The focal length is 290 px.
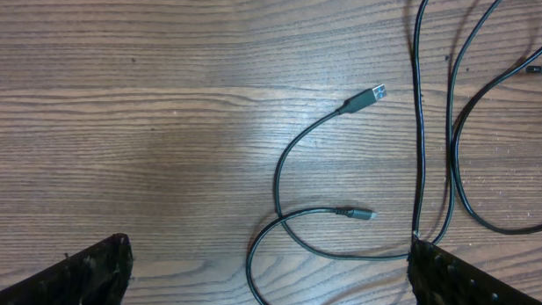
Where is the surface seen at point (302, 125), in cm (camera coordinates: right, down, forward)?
(3.0, -2.6, 27.1)

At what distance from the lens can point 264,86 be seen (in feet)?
0.880

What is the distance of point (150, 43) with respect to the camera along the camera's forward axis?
26.2 cm

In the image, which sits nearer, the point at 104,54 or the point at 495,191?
the point at 104,54

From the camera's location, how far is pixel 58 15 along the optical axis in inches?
10.10

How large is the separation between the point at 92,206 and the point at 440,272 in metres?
0.283

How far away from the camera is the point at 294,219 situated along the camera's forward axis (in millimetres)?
275

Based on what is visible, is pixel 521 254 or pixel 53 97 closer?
pixel 53 97

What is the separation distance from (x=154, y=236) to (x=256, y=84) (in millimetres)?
172

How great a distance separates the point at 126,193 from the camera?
26.6 centimetres

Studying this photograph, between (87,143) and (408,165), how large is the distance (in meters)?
0.306

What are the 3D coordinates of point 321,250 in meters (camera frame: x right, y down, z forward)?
(0.050, 0.096, 0.278)

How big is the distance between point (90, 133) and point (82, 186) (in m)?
0.050

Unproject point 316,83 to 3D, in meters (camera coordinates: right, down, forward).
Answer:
(0.044, -0.065, 0.271)

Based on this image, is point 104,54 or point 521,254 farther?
point 521,254

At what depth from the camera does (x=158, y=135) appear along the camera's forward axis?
0.265 m

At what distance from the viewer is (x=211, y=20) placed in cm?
26.4

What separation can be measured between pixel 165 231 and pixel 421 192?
251 mm

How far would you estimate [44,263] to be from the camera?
0.265 meters

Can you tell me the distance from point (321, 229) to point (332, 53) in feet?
0.559

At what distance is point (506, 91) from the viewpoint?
11.10 inches
